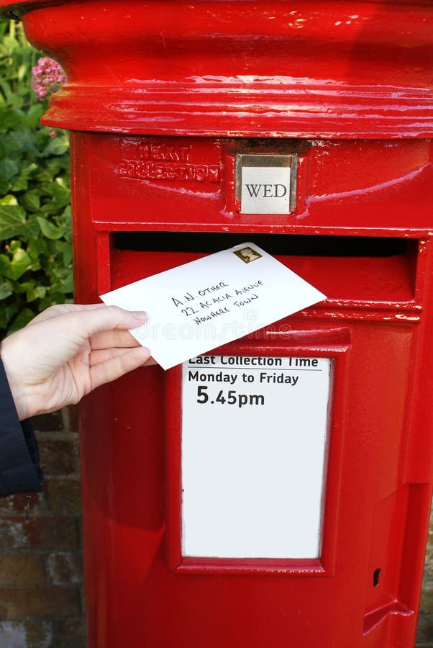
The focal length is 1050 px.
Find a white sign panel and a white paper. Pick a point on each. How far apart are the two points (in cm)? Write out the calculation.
White sign panel: at (254, 456), depth ≈ 101.6 cm
White paper: at (213, 301), depth ≈ 94.9 cm
Offset in the image plane ≈ 15.4 cm
Depth offset = 101.6 − 94.9 = 6.7 cm
Distance = √(offset in the image plane² + depth offset²) = √(15.4² + 6.7²) = 16.8 cm
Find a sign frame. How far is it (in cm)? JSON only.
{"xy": [331, 469], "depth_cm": 100.9}
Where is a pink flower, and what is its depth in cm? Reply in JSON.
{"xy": [47, 77], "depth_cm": 147.0}
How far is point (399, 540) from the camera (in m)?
1.092
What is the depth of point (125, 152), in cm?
93.5
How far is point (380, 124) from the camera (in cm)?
89.8
